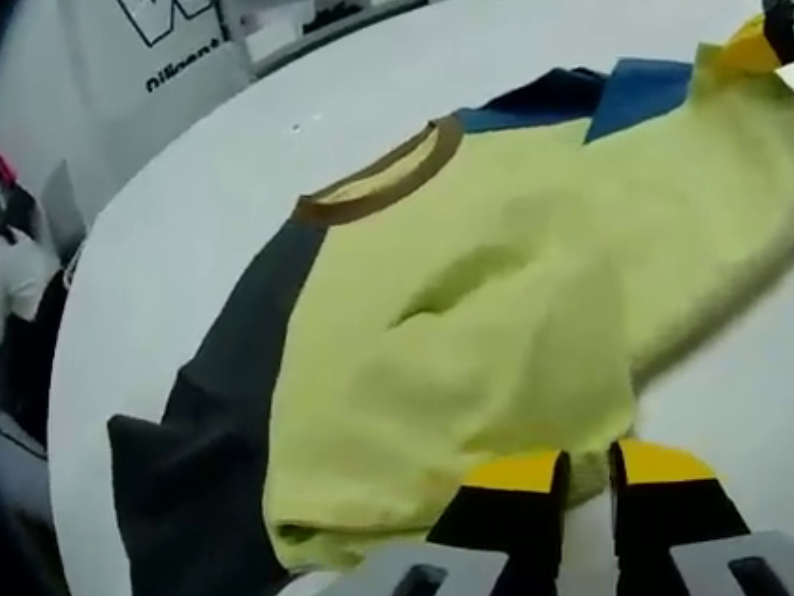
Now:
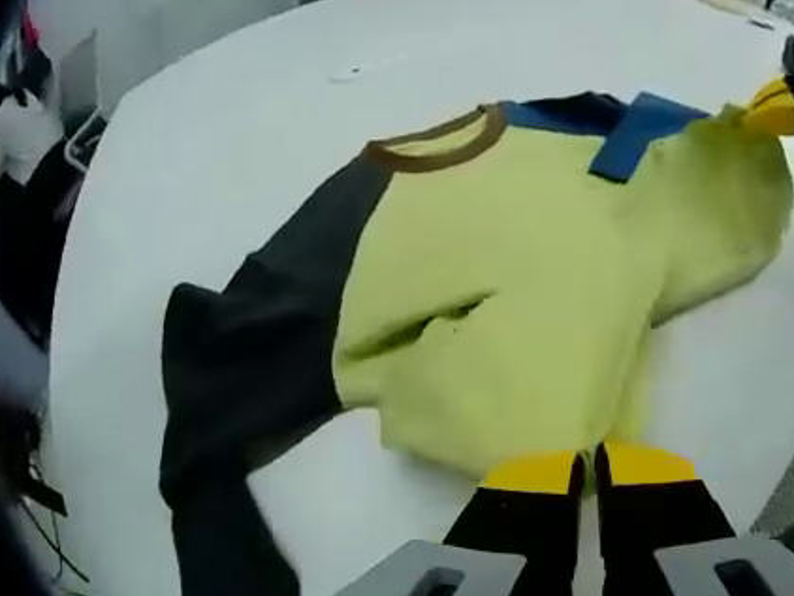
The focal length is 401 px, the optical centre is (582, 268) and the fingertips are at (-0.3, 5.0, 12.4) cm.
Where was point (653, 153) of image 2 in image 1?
[652, 120]
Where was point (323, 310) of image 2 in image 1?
[255, 426]
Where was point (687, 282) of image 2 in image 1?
[735, 256]
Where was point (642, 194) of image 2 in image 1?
[649, 170]
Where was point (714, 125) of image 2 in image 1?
[708, 72]
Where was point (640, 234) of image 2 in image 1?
[657, 217]
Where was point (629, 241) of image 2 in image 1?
[642, 229]
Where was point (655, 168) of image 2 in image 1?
[659, 136]
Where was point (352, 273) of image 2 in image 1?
[283, 370]
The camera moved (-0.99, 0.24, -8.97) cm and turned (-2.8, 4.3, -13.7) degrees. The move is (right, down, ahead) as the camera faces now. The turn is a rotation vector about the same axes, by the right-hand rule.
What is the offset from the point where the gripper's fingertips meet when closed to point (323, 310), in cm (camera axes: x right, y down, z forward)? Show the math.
Same point in image 1: (255, 426)
Lens distortion: too large to triangulate
Depth by eye ≈ 19.8 cm
Right of the camera ≈ -15.1 cm
Down from the camera ≈ 2.4 cm
Offset = (right, down, depth) - fingertips = (-15.1, 2.4, 19.8) - (-0.3, 5.0, 12.4) = (-14.8, -2.6, 7.4) cm
Is that point where the fingertips would close? no
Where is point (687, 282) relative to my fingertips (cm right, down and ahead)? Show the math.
Same point in image 1: (735, 256)
Lens distortion: too large to triangulate
Depth by eye ≈ 25.2 cm
Right of the camera ≈ 6.8 cm
Down from the camera ≈ 0.9 cm
Offset = (right, down, depth) - fingertips = (6.8, 0.9, 25.2) - (-0.3, 5.0, 12.4) = (7.1, -4.1, 12.8) cm
Is that point where the fingertips would close? no
